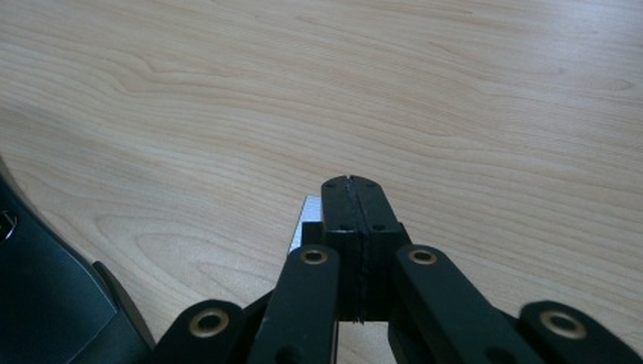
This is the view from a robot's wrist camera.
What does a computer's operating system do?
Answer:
It manages the computer's hardware and lets other programs run on it.
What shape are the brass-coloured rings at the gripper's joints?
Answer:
Round
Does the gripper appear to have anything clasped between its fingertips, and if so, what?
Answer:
Nothing visible; the fingertips look closed together
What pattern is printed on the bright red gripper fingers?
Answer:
The gripper fingers aren't red; they are plain black.
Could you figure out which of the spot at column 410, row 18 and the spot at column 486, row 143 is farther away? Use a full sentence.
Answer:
Given the spot at column 410, row 18 and the spot at column 486, row 143, the farther one from the lens is the spot at column 410, row 18.
